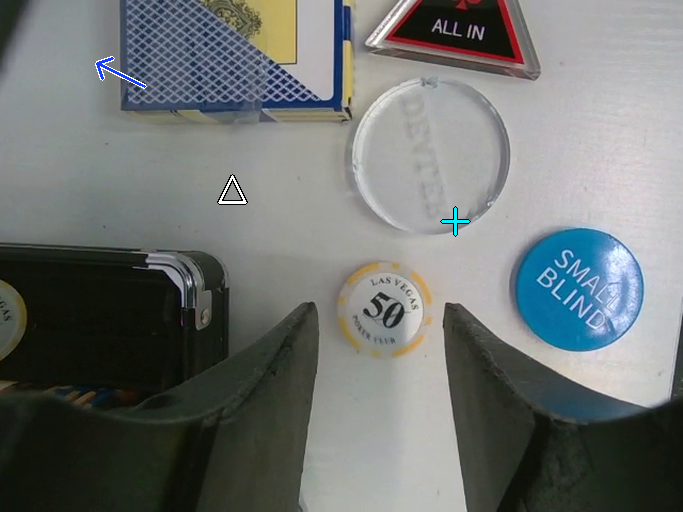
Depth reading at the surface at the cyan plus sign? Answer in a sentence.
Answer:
That's 18.5 cm.
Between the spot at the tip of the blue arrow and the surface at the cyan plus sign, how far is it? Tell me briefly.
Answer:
Roughly 17.3 cm in a straight line.
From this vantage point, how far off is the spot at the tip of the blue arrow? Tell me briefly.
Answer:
Approximately 21.4 cm.
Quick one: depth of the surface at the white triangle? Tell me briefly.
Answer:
Depth: 20.6 cm.
